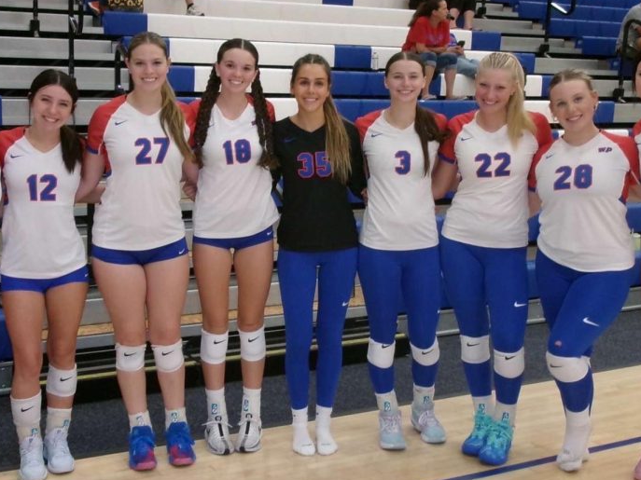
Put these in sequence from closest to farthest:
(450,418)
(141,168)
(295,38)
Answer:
(141,168) < (450,418) < (295,38)

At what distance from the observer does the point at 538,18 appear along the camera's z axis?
970 centimetres

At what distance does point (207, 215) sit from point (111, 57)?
3.64m

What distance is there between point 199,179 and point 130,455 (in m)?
1.03

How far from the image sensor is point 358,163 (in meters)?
3.04

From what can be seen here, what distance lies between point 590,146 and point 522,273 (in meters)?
0.49

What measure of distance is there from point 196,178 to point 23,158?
23.7 inches

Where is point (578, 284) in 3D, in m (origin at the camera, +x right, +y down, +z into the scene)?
(0.87, 0.15, 2.89)

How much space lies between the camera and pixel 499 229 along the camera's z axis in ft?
9.72

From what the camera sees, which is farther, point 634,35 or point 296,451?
point 634,35

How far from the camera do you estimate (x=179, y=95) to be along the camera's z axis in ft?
19.4

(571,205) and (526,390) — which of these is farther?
(526,390)

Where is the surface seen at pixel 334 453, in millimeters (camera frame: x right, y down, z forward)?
(51, 807, 3154)

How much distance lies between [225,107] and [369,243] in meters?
0.71

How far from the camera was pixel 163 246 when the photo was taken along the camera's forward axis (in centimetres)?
284

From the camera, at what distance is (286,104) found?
613 cm

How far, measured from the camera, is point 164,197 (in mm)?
2828

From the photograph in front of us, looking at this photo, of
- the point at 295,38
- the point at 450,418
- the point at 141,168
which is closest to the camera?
the point at 141,168

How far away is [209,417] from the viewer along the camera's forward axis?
3.15 metres

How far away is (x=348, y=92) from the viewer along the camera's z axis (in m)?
6.76

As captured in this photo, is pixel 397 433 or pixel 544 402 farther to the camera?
pixel 544 402

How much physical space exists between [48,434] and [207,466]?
589mm

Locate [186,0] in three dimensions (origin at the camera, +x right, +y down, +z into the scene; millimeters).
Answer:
(-1177, -2099, 7186)
